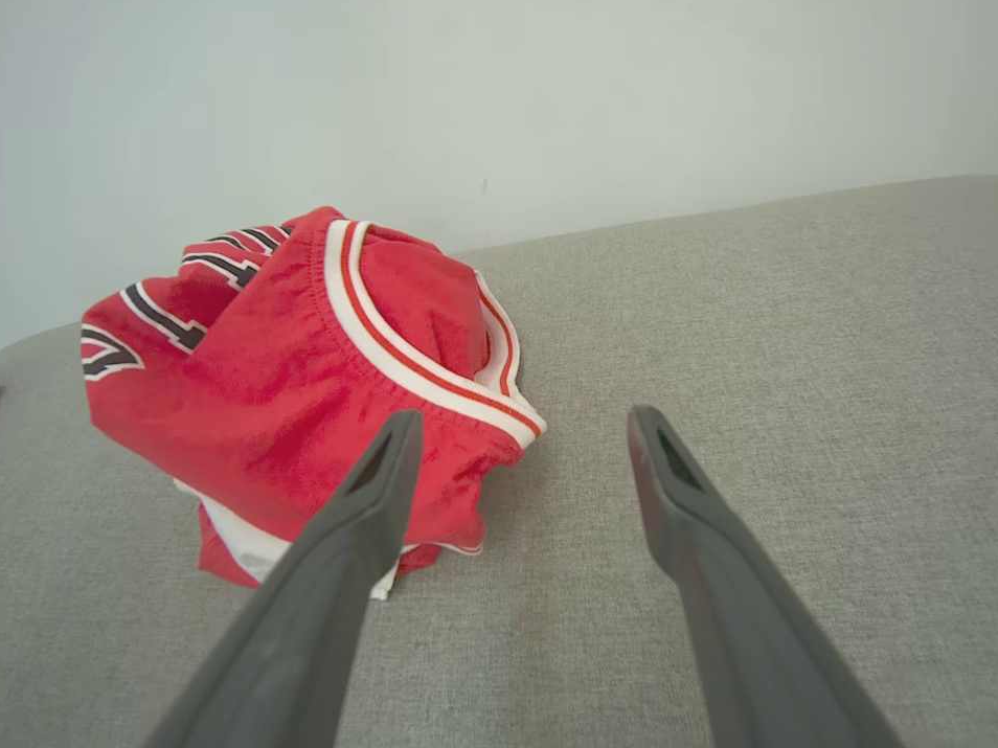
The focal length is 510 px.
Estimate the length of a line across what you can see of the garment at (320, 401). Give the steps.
Real size ≈ 17.4 cm
Endpoints: (135, 453), (518, 346)
Size in the image = sqrt((518 - 135)^2 + (453 - 346)^2) = 398 px
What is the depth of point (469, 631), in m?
0.198
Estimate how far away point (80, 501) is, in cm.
28.9
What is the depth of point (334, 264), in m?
0.213
